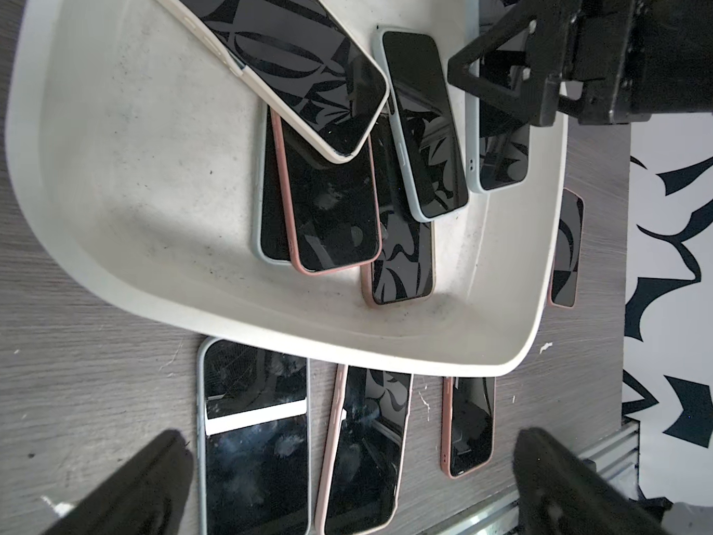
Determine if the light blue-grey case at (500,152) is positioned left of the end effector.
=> No
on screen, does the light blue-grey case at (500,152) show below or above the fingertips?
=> Above
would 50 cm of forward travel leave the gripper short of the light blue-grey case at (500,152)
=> No
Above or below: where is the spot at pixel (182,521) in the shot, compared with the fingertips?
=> Below
